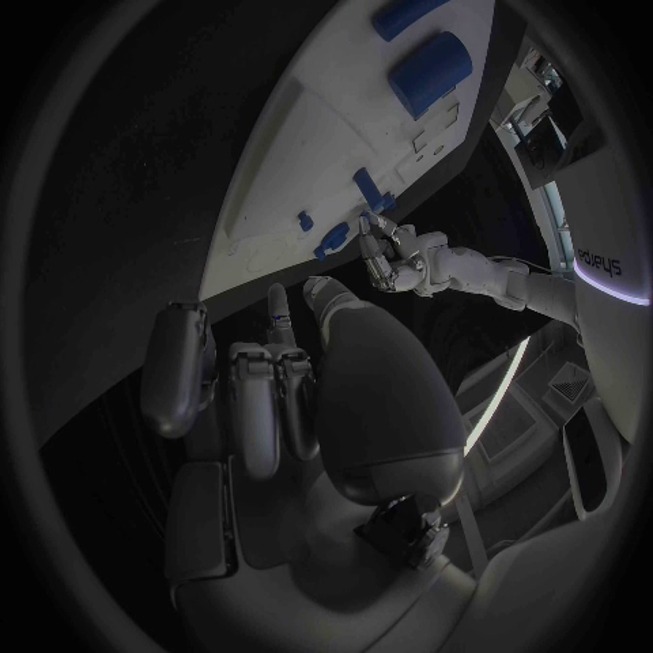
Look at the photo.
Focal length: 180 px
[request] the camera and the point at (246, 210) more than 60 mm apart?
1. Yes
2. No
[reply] 1
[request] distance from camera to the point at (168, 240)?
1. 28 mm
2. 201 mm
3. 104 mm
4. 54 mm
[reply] 3
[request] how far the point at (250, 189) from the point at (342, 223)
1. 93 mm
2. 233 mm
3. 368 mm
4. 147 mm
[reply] 2
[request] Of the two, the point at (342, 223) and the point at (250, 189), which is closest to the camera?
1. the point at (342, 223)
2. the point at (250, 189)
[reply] 2
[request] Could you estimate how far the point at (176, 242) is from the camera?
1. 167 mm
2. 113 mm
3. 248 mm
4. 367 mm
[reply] 2
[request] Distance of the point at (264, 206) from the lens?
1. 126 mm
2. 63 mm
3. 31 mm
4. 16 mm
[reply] 1
